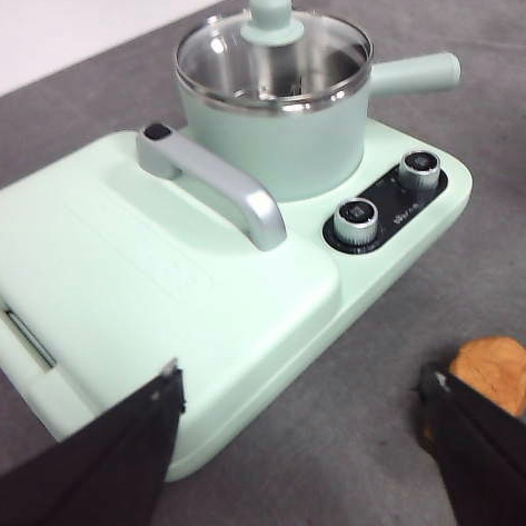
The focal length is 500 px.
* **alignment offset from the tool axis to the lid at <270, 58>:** 26 mm to the left, 80 mm up.
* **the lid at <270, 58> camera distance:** 392 mm.
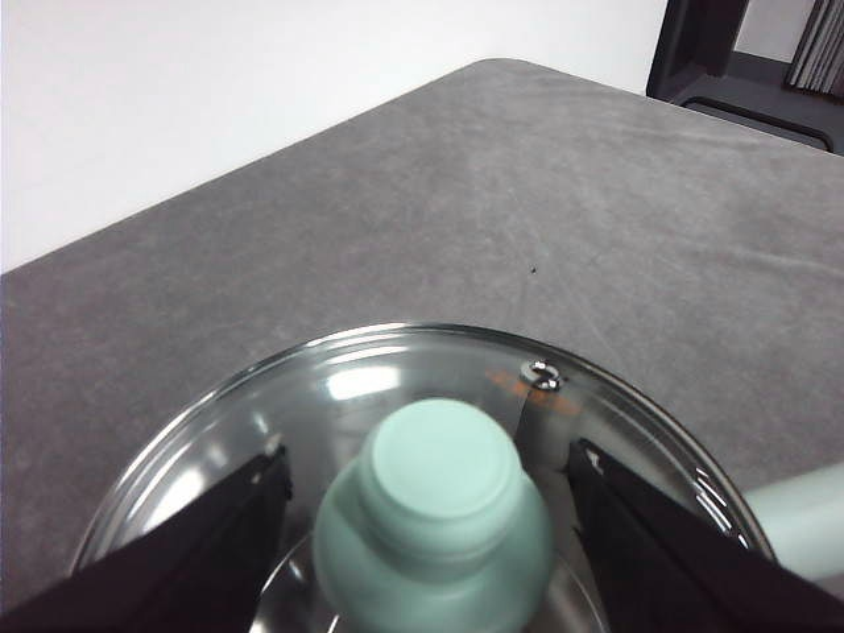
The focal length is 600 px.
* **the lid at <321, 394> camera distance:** 179 mm.
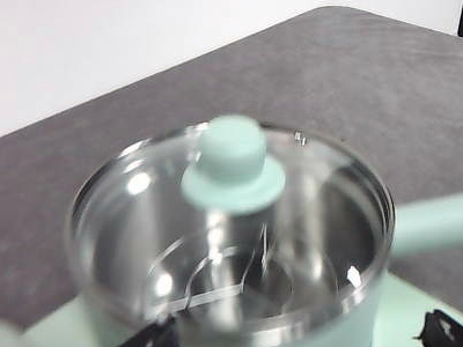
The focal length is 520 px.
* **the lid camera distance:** 274 mm.
